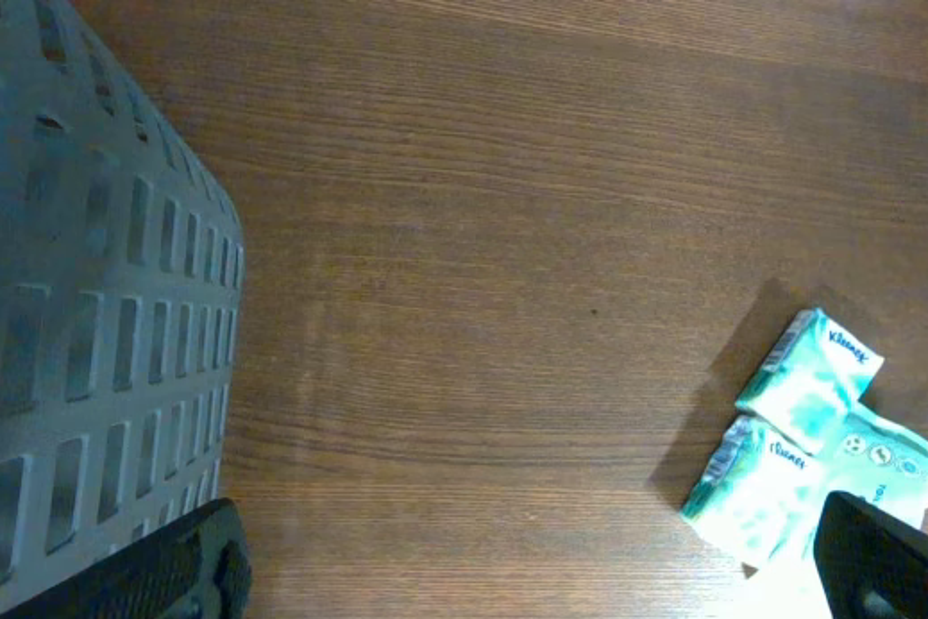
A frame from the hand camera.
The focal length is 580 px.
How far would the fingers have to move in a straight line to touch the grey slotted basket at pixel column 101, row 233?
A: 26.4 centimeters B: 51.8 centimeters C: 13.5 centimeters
C
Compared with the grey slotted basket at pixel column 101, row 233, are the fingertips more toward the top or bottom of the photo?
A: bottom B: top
A
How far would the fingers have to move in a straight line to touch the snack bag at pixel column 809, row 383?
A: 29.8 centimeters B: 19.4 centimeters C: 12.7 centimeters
A
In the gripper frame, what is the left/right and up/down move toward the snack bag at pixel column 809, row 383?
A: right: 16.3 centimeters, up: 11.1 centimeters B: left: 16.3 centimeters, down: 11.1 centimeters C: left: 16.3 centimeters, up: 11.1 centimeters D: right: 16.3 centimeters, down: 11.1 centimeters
D
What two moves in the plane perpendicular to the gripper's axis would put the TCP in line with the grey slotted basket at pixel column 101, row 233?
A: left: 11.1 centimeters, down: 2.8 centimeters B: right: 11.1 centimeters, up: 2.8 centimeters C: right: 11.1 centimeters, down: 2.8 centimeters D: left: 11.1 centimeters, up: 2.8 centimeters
D
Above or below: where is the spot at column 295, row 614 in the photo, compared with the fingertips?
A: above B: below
B
